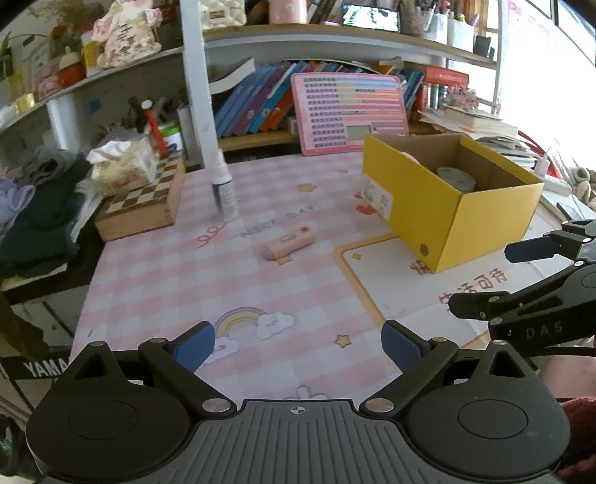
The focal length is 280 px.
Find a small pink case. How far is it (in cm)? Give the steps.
Location: (301, 237)
Opposite edges: (263, 255), (313, 231)
Span in the image = √((313 − 263)² + (255 − 231)²) = 55 px
True span ≈ 7.4 cm
Distance = focal length × true span ÷ span in the image = 280 × 7.4 ÷ 55 = 37.7 cm
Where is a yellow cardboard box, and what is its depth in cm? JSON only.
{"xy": [447, 227], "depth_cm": 28.5}
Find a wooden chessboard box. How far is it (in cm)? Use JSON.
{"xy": [145, 209], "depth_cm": 40.3}
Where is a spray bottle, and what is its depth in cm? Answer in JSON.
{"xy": [222, 184], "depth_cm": 39.0}
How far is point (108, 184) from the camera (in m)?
0.41
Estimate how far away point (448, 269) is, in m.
0.34
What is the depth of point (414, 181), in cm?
32.4
